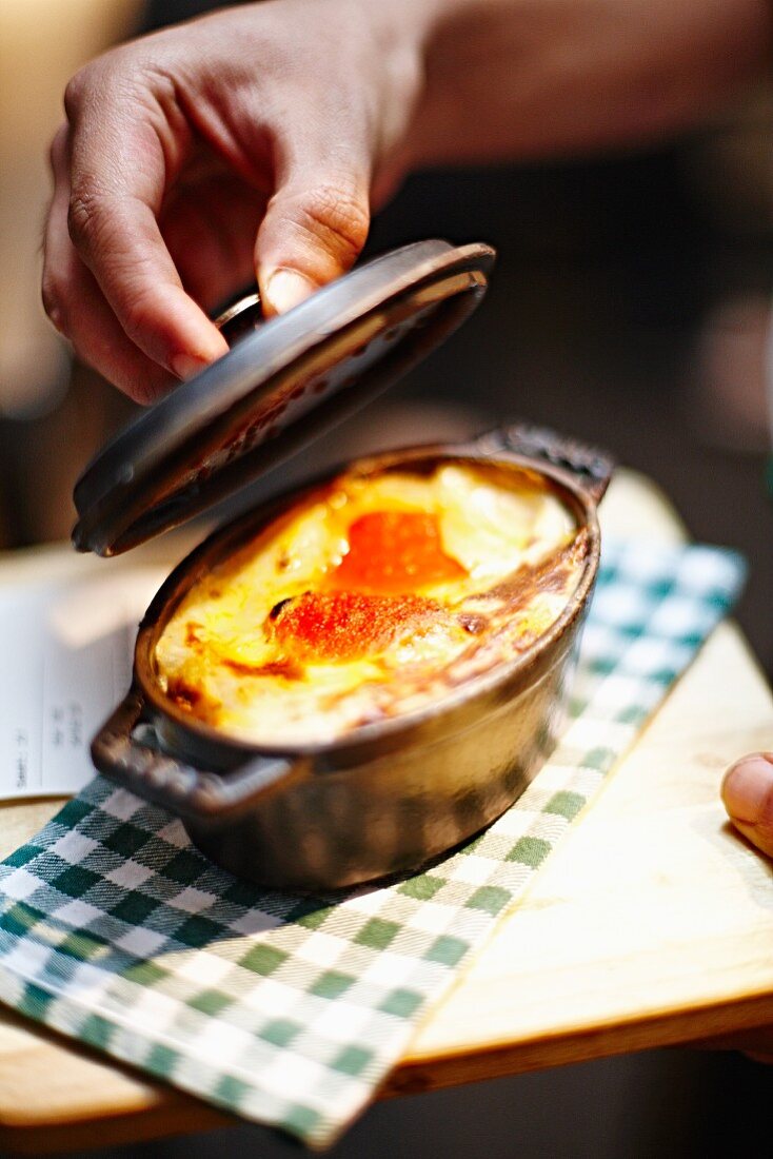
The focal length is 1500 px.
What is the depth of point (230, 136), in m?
0.396
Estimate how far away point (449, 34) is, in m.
0.471
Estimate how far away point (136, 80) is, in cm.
38.0
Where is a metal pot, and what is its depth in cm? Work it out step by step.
Location: (373, 763)
Edges: (189, 832), (596, 571)
Size in the image = sqrt((596 - 189)^2 + (832 - 571)^2) = 483 px
Physical size ≈ 10.8 cm
Distance from the camera = focal length * physical size / size in the image = 1500 * 10.8 / 483 = 33.5 cm
